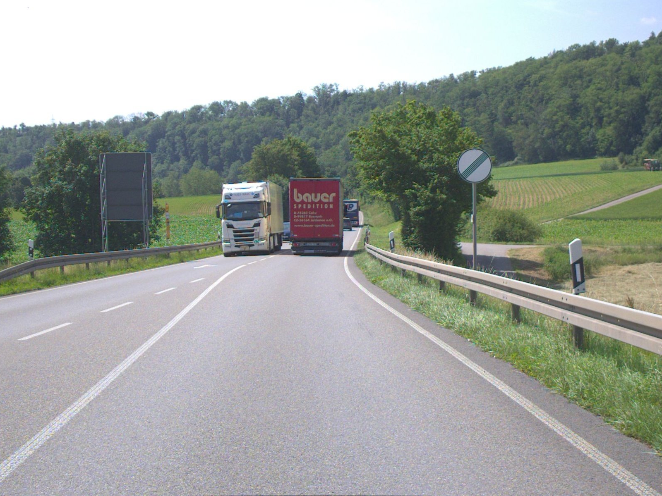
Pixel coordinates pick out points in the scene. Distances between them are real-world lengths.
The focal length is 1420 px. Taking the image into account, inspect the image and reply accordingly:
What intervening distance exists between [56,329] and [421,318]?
5.73 meters

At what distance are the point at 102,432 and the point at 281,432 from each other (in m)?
1.29

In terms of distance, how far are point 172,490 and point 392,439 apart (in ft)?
7.88

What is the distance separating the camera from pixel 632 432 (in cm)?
1014

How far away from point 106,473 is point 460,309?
44.2 feet

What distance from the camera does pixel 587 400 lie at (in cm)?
1190

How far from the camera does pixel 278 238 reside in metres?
76.8

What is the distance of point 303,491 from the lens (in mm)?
8021

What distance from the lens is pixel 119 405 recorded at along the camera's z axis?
38.6 ft

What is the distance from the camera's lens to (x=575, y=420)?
10.8 metres

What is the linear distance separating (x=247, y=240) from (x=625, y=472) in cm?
6830

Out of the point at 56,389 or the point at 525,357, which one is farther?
the point at 525,357

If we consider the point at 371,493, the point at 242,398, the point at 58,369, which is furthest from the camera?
the point at 58,369

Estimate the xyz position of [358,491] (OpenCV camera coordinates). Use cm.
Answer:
(16, 139, 812)

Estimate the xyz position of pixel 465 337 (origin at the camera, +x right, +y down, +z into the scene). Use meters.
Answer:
(1.76, 1.16, 18.58)

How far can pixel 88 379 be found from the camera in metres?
13.7

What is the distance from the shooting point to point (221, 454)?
30.4 feet

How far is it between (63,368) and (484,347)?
5245 mm

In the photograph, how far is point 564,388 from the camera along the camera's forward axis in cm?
1272

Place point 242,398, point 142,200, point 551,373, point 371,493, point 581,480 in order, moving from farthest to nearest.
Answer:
point 142,200
point 551,373
point 242,398
point 581,480
point 371,493

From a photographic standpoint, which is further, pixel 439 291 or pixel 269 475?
pixel 439 291

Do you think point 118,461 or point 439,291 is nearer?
point 118,461

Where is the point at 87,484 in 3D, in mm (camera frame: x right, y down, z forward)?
(-1411, 1364, 8211)
